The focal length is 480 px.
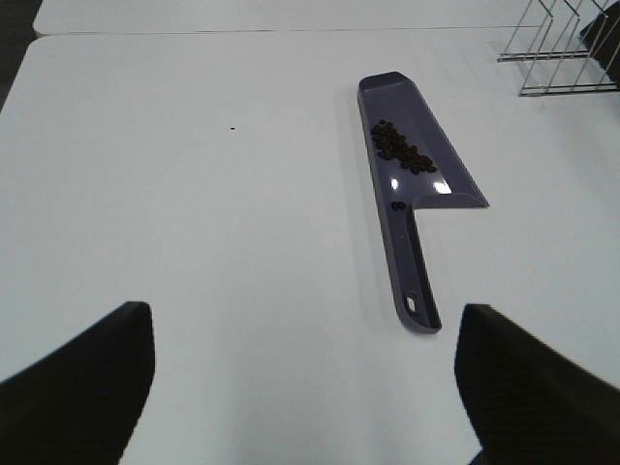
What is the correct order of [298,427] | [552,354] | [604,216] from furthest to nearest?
[604,216] → [298,427] → [552,354]

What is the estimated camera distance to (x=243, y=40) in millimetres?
646

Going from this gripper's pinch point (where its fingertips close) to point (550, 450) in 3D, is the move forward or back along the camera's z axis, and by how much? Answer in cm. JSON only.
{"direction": "back", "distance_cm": 3.9}

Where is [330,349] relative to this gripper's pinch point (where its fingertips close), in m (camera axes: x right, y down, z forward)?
(0.018, 0.078, 0.261)

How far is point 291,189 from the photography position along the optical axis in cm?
49.0

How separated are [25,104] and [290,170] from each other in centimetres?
31.5

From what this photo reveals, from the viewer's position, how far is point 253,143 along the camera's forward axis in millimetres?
528

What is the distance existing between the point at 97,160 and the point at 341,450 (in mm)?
367

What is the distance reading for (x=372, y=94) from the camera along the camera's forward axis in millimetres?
590

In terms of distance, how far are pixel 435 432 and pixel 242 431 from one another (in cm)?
13.7

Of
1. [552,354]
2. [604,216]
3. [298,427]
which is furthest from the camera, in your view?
[604,216]

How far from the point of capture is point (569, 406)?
0.08 meters

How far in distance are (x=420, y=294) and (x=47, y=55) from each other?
0.54 meters

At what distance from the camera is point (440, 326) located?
385 millimetres

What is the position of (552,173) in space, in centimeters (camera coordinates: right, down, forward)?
(26.3, -4.1, 52.0)

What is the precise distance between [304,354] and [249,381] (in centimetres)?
4.7

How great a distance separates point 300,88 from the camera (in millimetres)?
590

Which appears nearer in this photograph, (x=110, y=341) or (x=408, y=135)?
(x=110, y=341)

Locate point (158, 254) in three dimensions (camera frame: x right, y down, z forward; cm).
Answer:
(-13.5, 3.9, 43.2)

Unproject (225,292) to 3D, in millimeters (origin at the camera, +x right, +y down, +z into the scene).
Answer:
(-71, 69, 410)

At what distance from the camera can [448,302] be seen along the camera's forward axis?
413 mm

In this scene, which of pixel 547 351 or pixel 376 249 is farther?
pixel 376 249

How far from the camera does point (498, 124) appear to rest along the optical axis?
1.860ft

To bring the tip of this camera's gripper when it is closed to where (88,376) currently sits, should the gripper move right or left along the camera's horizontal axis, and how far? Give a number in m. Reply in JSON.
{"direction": "left", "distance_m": 0.039}

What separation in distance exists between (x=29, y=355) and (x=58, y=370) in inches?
13.45

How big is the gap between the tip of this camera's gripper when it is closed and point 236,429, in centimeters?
25.6
